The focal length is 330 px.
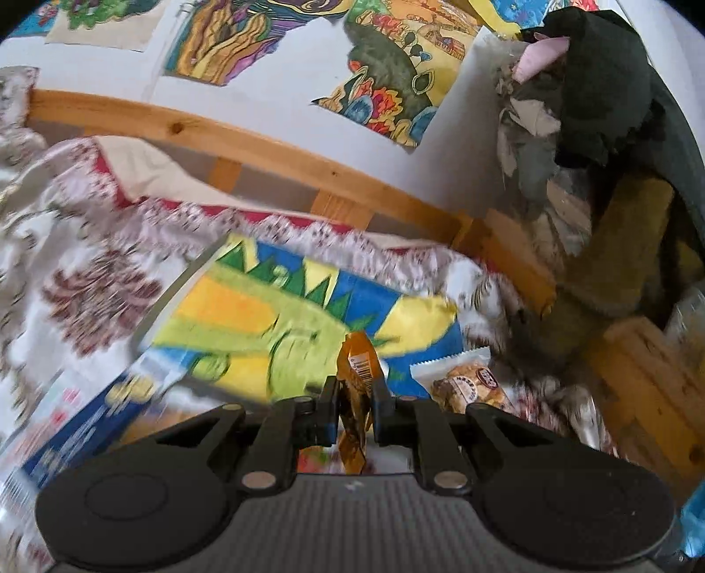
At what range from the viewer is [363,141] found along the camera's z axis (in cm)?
57.7

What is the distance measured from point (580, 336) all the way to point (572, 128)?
272 millimetres

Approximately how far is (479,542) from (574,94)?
503 millimetres

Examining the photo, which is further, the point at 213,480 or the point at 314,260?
the point at 314,260

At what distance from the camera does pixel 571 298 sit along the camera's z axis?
1.104 ft

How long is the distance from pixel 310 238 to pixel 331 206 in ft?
0.383

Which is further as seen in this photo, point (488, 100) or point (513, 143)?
point (488, 100)

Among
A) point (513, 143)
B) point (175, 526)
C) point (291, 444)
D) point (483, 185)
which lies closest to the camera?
point (175, 526)

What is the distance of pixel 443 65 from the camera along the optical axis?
0.515 meters

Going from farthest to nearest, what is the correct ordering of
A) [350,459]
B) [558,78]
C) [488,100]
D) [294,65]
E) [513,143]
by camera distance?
[488,100] → [513,143] → [294,65] → [558,78] → [350,459]

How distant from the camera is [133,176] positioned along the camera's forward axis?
0.371 m

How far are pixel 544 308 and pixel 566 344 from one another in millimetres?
55

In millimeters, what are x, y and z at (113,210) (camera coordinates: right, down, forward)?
(-319, -127, 330)

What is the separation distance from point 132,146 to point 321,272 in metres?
0.366

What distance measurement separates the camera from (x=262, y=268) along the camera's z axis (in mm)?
439

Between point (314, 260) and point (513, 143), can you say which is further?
point (513, 143)

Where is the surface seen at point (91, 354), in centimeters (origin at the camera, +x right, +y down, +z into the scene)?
(-24.9, 4.5, 23.1)

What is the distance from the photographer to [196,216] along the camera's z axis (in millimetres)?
414

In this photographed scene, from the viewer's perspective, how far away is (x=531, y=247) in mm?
566

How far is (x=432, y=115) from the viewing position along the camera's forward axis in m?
0.580

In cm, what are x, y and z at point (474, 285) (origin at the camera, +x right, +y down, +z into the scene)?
(19.4, -3.5, 50.9)

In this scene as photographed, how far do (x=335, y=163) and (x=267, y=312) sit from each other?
0.302 meters

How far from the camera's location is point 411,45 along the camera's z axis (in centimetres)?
47.8
